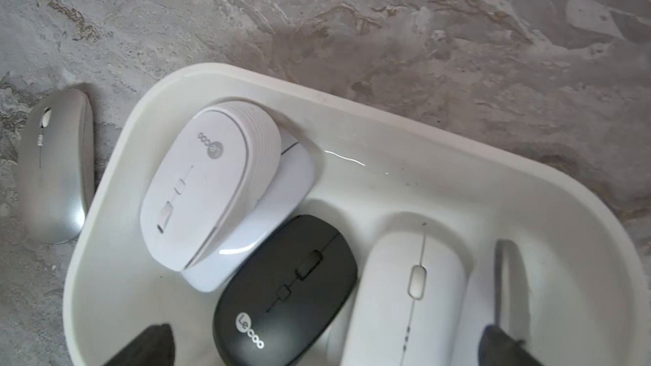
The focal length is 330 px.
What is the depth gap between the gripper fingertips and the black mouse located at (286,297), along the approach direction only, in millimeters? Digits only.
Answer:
68
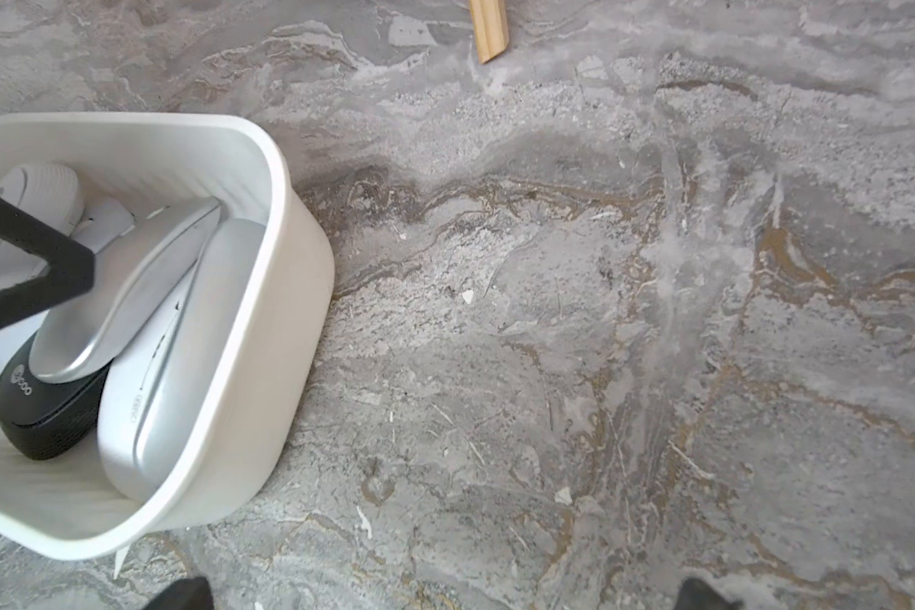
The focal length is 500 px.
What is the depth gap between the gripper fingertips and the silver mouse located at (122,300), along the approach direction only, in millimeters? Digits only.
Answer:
130
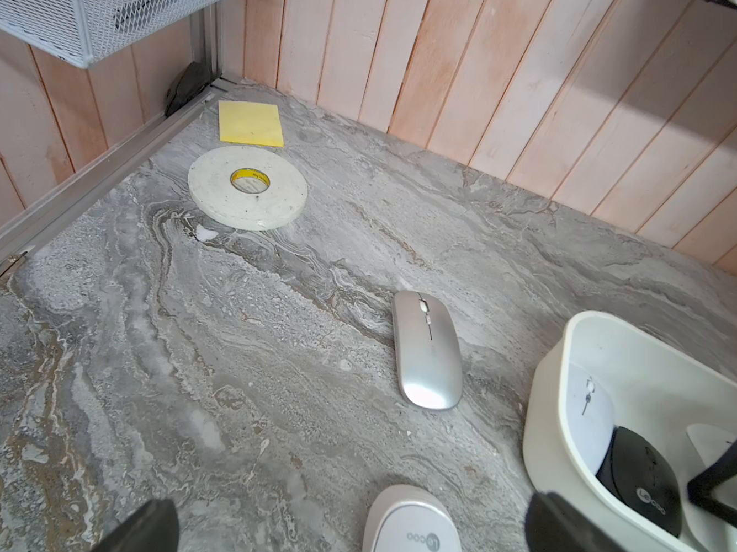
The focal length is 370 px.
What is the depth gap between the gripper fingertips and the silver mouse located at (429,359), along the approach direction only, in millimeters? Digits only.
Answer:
181
